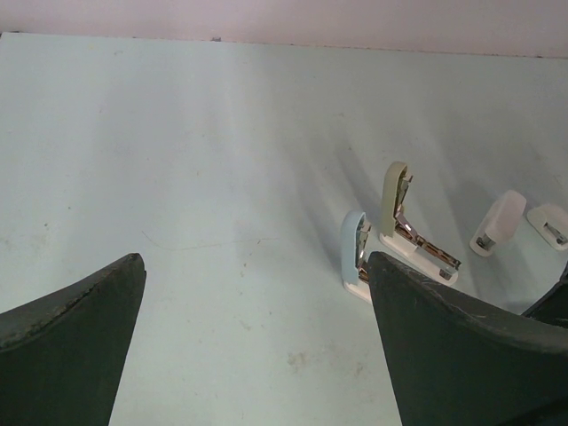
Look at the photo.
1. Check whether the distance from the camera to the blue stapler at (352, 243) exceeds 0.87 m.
no
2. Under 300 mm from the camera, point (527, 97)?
no
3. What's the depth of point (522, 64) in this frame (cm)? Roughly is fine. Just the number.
79
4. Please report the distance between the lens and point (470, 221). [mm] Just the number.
544
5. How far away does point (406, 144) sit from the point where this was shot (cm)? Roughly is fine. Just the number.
60
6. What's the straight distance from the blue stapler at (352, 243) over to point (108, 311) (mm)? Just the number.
300
